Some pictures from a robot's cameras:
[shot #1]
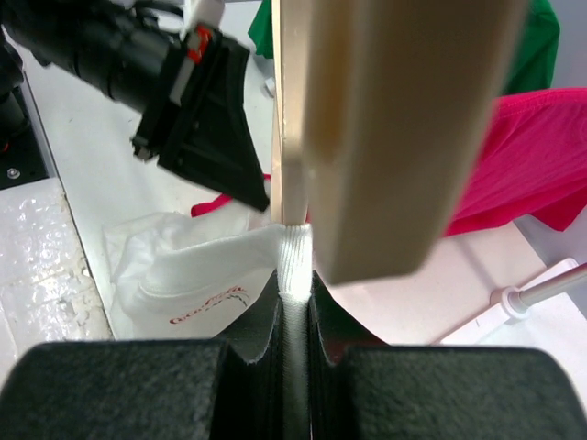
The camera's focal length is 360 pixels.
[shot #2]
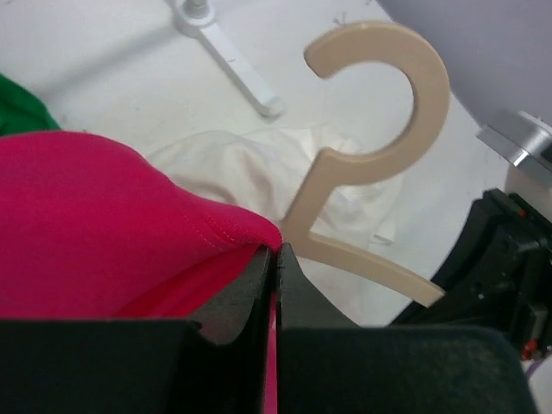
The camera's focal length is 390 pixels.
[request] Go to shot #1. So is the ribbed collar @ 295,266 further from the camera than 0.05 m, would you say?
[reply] Yes.
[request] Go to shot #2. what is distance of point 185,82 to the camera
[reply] Roughly 0.546 m.
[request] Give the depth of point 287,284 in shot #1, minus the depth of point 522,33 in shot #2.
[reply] -0.466 m.
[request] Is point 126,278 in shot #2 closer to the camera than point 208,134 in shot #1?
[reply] Yes.
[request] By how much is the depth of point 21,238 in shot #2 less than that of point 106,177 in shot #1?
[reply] 0.318 m.
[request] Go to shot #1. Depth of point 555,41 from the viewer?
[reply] Roughly 0.539 m.
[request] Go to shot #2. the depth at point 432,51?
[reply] Roughly 0.162 m.
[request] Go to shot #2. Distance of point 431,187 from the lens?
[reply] Roughly 0.618 m.
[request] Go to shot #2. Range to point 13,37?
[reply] Roughly 0.498 m.
